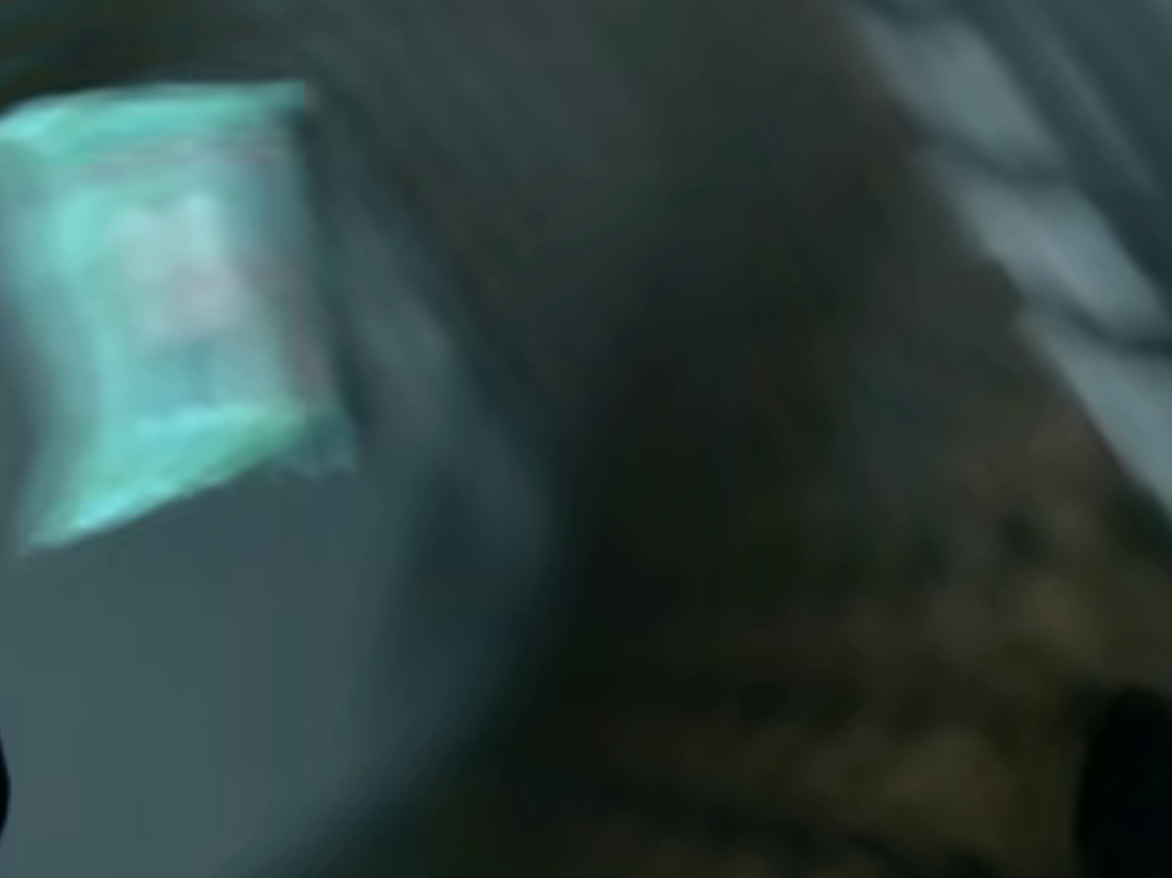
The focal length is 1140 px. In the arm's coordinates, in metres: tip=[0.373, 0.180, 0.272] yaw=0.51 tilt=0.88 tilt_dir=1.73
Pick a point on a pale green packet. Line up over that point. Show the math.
Pale green packet: at (127, 187)
Where the gripper would land: (179, 755)
Gap right in the image: about -0.036 m
Gap up in the image: about 0.157 m
Image right, in the arm's axes = (cos(yaw), sin(yaw)) = (cos(0.51), sin(0.51)) = (0.873, 0.488)
Image up, in the arm's axes = (-sin(yaw), cos(yaw)) = (-0.488, 0.873)
Move = gap right * image right + gap up * image up = -0.036 * (0.873, 0.488) + 0.157 * (-0.488, 0.873) = (-0.108, 0.119) m
New position = tip + move = (0.373, 0.180) + (-0.108, 0.119) = (0.265, 0.299) m
Length of the move = sqrt((-0.108)^2 + 0.119^2) = 0.161 m
Lined up to begin with (within 0.02 m)? 0.161 >= 0.02, so no
